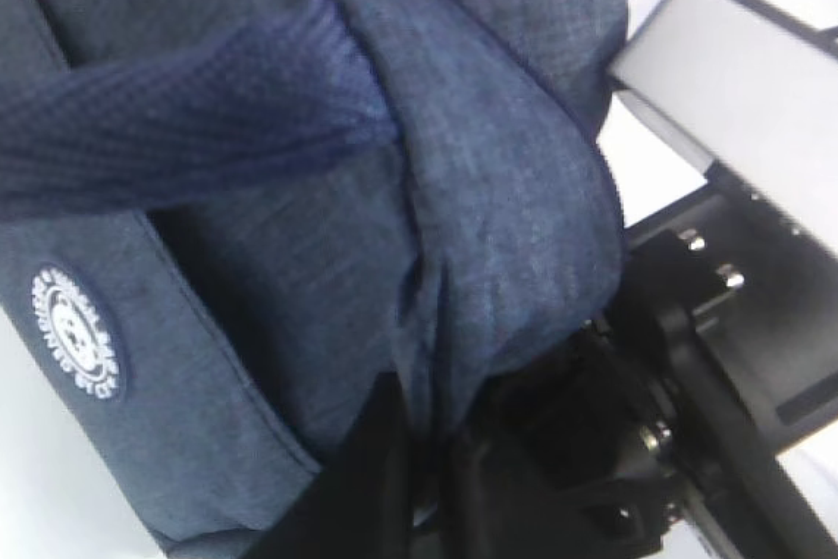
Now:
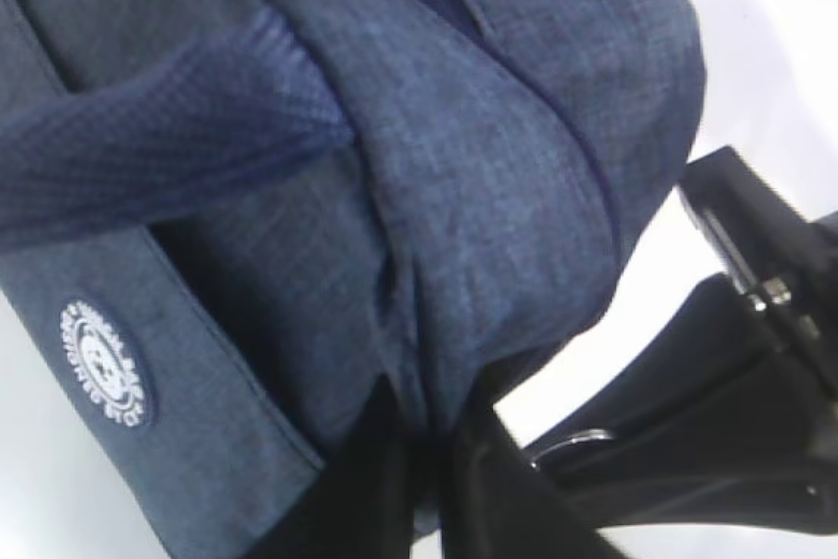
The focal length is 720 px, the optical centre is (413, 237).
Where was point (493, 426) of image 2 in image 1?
on the gripper
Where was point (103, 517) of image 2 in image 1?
[92, 483]
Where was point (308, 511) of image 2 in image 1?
on the gripper
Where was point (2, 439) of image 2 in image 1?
out of view
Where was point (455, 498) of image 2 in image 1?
on the gripper
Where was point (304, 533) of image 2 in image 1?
on the gripper
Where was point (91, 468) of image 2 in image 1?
[79, 435]
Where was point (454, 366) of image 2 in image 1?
moved
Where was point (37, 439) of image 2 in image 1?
[23, 407]
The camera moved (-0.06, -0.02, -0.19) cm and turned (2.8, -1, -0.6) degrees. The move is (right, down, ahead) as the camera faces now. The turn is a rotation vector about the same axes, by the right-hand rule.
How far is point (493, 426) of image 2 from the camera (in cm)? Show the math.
Match in image 1: it moves with the camera, so can't triangulate
Depth by eye ≈ 9.7 cm
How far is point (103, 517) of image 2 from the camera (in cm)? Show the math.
Match in image 1: (92, 483)
Lens distortion: small
With the camera's turn undone = (92, 483) rotated by (-2.8, 1, 0.6) degrees = (99, 518)
Parallax in x = 99 − 103 = -4 px, too small to triangulate
Depth by eye ≈ 22.5 cm
